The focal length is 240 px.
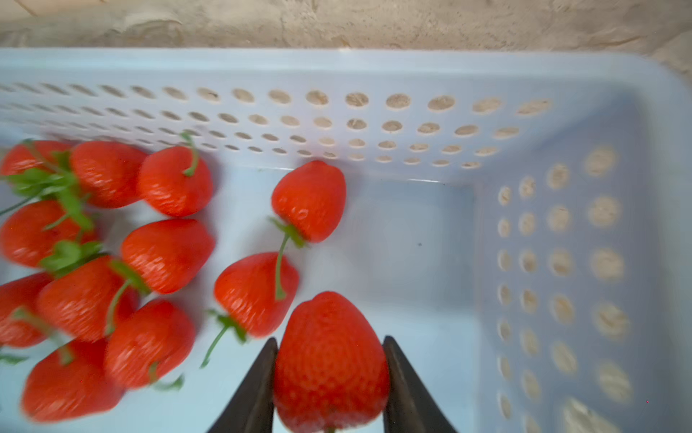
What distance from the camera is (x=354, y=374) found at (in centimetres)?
7.4

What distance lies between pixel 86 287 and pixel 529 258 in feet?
0.736

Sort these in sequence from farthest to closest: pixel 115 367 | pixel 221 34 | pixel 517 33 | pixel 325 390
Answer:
1. pixel 221 34
2. pixel 517 33
3. pixel 115 367
4. pixel 325 390

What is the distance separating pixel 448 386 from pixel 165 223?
7.04 inches

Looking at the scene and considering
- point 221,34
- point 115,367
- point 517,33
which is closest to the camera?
point 115,367

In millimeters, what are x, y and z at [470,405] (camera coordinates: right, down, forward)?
(73, 94, 127)

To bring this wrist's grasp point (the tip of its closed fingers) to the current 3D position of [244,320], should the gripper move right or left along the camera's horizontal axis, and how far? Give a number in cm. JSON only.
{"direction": "left", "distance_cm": 4.3}

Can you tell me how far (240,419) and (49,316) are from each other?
0.145 metres

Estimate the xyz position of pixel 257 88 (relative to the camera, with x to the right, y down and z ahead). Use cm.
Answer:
(-2.9, -4.6, 9.5)

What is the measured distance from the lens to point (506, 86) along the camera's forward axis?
7.8cm

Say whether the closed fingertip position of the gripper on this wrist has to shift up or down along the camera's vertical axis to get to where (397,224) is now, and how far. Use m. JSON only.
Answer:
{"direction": "up", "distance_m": 0.044}

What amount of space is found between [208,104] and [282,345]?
98 mm

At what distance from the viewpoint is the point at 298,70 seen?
8.4 cm

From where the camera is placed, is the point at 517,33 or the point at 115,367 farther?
the point at 517,33

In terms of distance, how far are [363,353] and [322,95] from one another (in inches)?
3.47

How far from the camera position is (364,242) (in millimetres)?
149

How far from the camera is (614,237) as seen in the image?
0.076 meters

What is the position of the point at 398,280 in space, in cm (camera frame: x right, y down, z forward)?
(3.9, 3.7, 14.3)

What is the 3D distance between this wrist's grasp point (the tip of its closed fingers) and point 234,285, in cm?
5.7

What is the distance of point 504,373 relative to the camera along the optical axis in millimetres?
116

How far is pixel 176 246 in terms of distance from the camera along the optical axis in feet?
0.438

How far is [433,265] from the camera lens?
141 millimetres

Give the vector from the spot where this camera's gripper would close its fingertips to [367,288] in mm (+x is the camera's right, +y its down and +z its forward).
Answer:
(20, -9, 49)

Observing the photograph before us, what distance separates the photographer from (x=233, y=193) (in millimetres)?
160

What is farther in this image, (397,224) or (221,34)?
(221,34)

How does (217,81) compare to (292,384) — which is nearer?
(292,384)

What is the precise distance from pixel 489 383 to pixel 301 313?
10.9 centimetres
